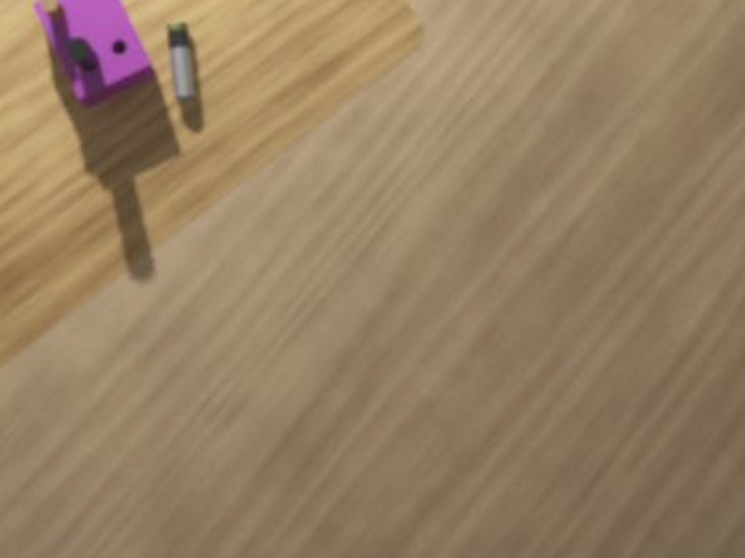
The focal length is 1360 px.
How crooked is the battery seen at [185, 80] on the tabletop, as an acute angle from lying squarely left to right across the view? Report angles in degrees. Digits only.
83
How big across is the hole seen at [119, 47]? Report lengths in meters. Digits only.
0.01
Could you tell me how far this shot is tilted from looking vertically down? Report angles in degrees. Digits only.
4
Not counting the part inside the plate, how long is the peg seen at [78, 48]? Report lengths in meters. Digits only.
0.04
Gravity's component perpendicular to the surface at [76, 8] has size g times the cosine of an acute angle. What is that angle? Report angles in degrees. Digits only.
0
